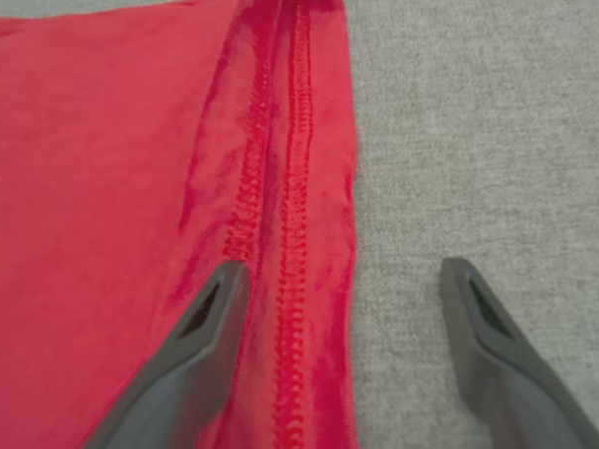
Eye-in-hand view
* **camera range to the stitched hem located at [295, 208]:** 11.7 cm.
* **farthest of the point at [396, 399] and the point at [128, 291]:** The point at [128, 291].
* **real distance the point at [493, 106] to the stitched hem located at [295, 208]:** 6.4 cm.
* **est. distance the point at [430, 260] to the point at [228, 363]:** 4.9 cm.
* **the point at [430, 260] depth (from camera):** 10.6 cm.
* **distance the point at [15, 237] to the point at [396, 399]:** 10.0 cm.
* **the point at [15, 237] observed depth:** 12.4 cm.
